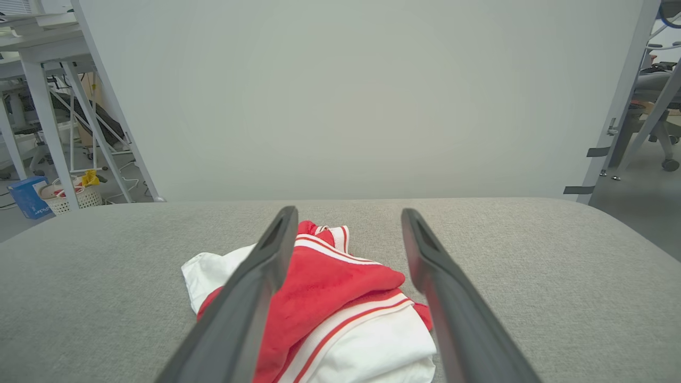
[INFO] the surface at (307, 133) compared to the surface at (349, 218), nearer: the surface at (349, 218)
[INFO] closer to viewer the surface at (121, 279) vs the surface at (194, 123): the surface at (121, 279)
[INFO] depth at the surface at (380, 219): 397 mm
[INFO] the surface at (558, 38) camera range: 463 mm
